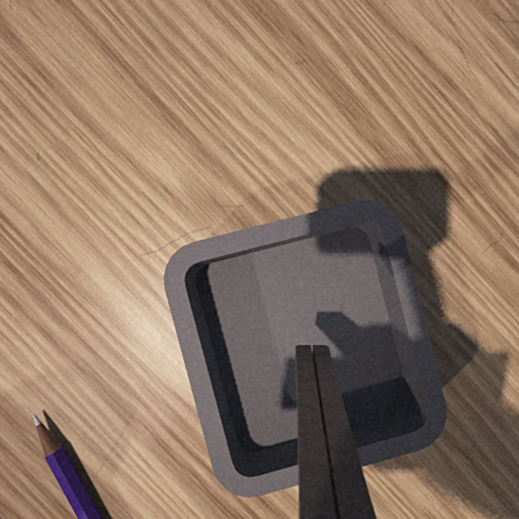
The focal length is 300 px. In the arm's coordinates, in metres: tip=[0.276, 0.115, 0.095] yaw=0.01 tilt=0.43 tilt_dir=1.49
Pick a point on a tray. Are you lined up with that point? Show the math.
Tray: at (292, 307)
Where the gripper would land: (300, 331)
Gap right in the image: about -0.004 m
Gap up in the image: about 0.012 m
Image right, in the arm's axes = (cos(yaw), sin(yaw)) = (cos(0.01), sin(0.01)) = (1.000, 0.010)
Image up, in the arm's axes = (-sin(yaw), cos(yaw)) = (-0.010, 1.000)
Move = gap right * image right + gap up * image up = -0.004 * (1.000, 0.010) + 0.012 * (-0.010, 1.000) = (-0.004, 0.012) m
Target = tip + move = (0.276, 0.115) + (-0.004, 0.012) = (0.272, 0.127) m
Distance to move = sqrt((-0.004)^2 + 0.012^2) = 0.013 m
Lined up (within 0.02 m)? 0.013 < 0.02, so yes
